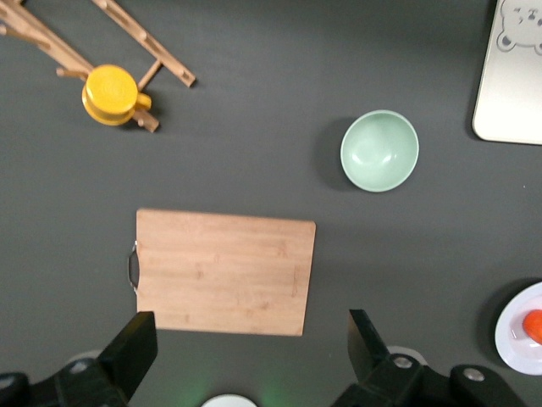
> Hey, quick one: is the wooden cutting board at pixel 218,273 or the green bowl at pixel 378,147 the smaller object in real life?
green bowl
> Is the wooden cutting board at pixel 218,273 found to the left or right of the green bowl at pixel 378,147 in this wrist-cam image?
left
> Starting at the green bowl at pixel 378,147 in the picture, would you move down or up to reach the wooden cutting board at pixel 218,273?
down
